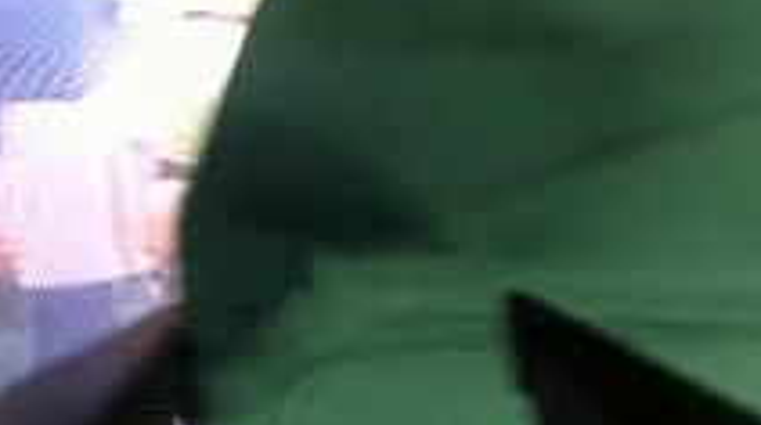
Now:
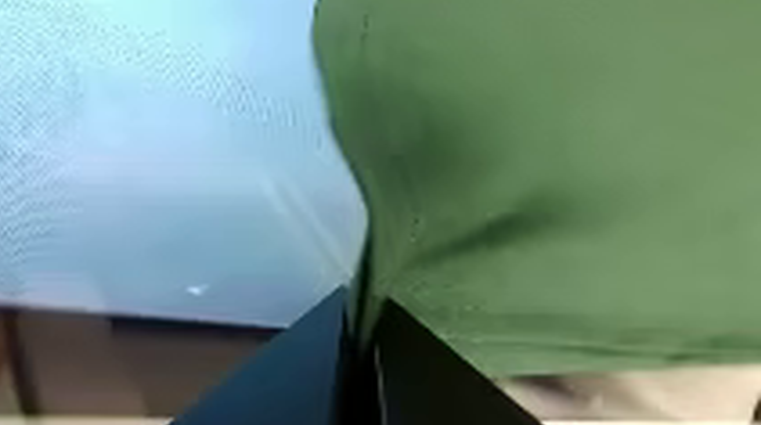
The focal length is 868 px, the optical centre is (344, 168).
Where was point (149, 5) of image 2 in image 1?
out of view
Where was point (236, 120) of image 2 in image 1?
out of view
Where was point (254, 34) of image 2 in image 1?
out of view
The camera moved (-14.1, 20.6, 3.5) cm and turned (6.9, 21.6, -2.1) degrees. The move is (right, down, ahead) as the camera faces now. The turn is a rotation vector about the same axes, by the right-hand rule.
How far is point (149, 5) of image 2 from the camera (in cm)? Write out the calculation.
In image 1: out of view, so can't triangulate
Depth by eye ≈ 16.3 cm
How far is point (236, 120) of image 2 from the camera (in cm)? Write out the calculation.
In image 1: out of view, so can't triangulate
Depth by eye ≈ 19.0 cm
